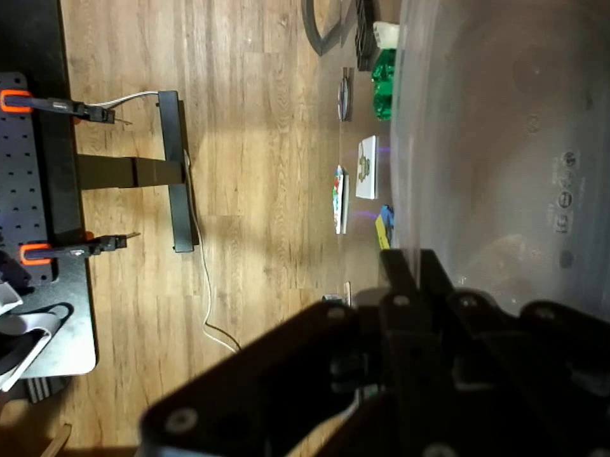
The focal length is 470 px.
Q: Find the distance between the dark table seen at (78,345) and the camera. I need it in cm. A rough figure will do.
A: Close to 71 centimeters.
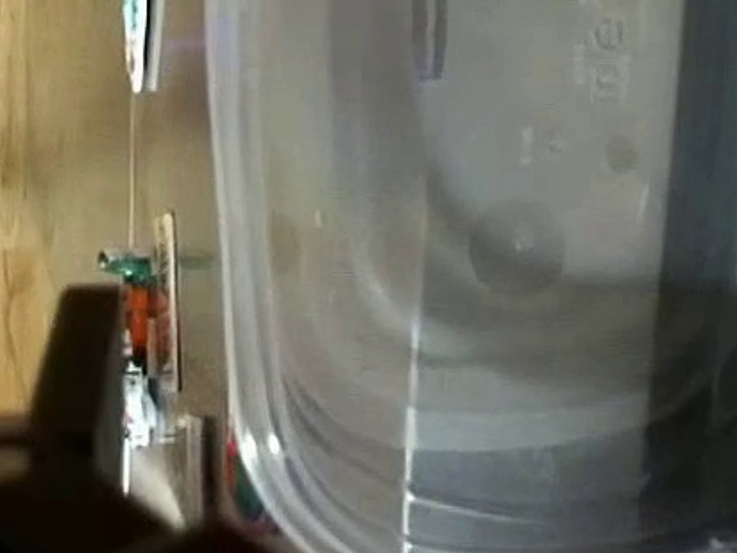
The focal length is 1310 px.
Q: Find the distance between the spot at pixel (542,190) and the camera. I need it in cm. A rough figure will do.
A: Close to 32 centimeters.
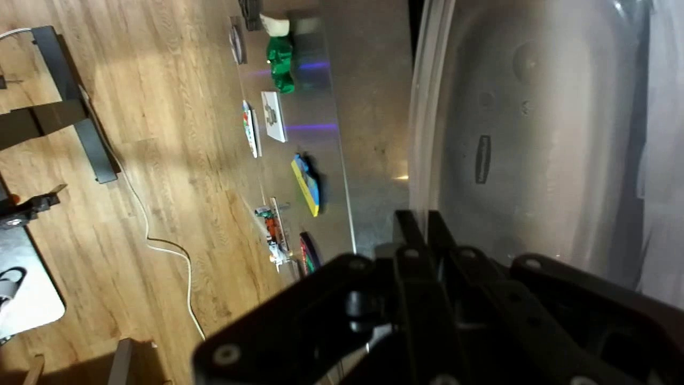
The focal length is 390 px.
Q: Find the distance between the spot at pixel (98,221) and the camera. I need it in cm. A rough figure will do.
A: Close to 169 centimeters.
